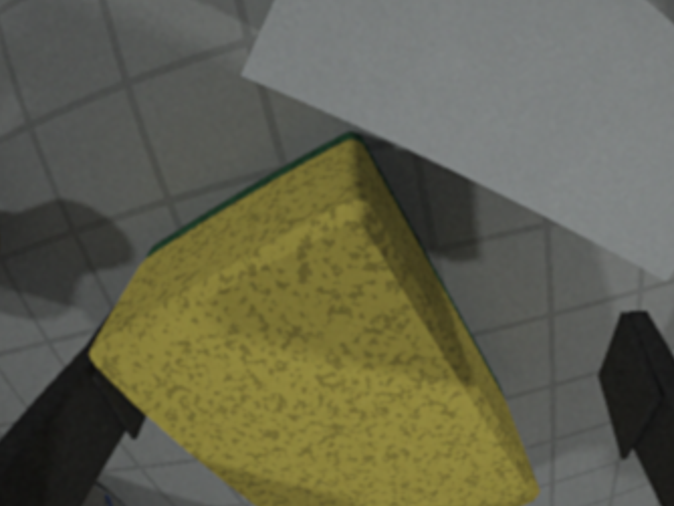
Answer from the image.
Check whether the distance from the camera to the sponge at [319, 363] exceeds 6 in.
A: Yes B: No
B: No
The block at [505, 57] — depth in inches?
2 in
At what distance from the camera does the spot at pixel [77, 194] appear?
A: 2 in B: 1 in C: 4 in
C: 4 in
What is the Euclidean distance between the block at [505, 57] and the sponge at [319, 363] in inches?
2 in
